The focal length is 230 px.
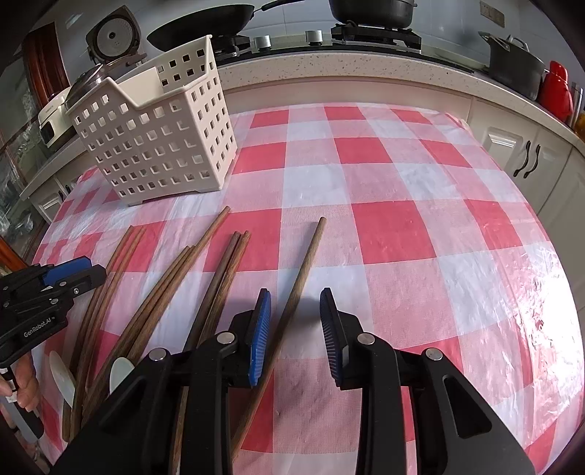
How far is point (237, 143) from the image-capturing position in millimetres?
268

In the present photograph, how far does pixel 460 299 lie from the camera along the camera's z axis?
0.383 ft

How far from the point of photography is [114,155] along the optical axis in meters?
0.161

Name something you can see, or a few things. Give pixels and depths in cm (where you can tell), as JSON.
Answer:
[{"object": "red-and-white checked tablecloth", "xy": [384, 227], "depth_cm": 16.0}, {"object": "black wok", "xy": [201, 26]}]

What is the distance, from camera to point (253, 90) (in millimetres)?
303

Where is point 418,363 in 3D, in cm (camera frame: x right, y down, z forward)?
(4.5, 4.4, 6.4)

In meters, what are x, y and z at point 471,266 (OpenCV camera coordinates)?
(0.131, 0.018, 0.128)

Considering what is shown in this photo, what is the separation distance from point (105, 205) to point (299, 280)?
12.00 inches

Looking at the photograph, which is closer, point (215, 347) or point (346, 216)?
point (215, 347)

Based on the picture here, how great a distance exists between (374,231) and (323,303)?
0.075 metres

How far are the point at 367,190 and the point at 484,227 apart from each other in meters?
0.116

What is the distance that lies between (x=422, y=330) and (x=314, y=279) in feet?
0.249

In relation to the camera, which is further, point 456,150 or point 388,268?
point 456,150

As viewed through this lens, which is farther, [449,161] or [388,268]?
[449,161]

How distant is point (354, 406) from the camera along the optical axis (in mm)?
92

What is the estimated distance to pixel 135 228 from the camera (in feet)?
0.643

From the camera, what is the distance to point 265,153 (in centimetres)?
24.1

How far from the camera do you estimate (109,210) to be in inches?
9.01
